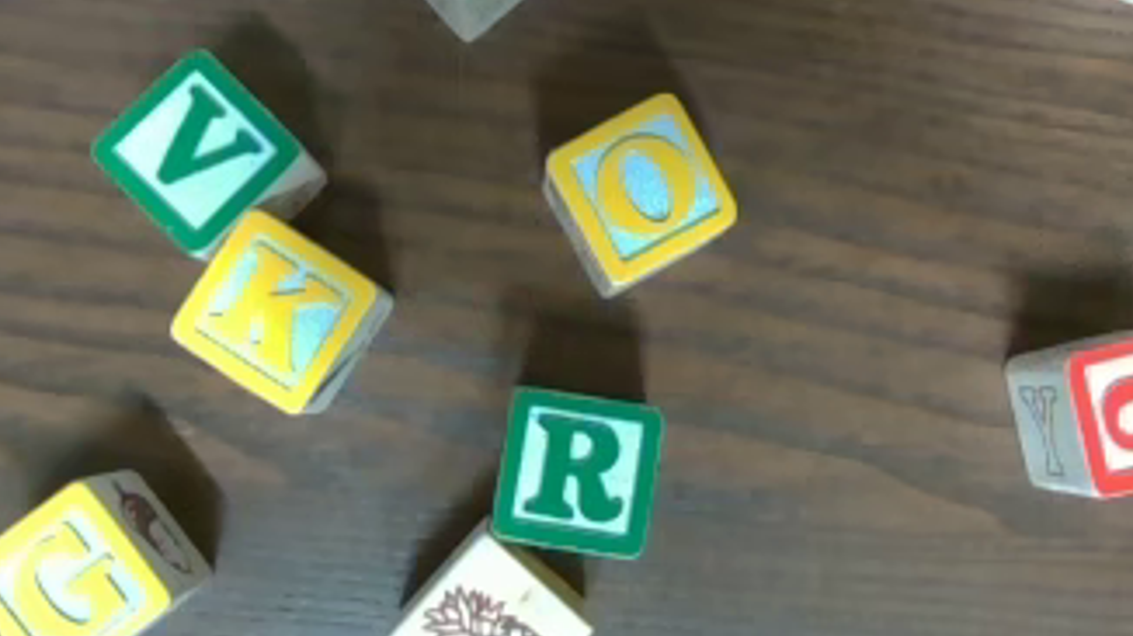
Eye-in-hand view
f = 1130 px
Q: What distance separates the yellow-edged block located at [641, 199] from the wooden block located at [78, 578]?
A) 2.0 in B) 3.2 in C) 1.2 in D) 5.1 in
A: D
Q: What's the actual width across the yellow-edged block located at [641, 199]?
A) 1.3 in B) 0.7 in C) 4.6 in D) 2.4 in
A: A
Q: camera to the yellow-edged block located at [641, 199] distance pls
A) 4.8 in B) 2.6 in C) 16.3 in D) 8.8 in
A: D
